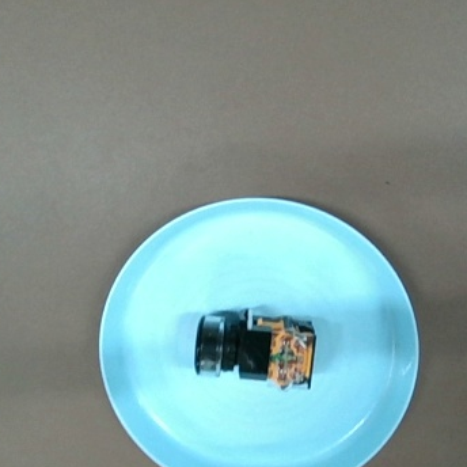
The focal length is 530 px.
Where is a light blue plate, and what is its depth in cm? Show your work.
Location: (236, 437)
Endpoints: (99, 348), (417, 348)
Size in the image = 417 - 99 = 318 px
True size: about 18.6 cm
Distance from the camera = focal length * true size / size in the image = 530 * 18.6 / 318 = 31.0 cm
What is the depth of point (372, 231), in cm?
30.5
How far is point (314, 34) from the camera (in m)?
0.280
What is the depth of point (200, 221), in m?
0.296
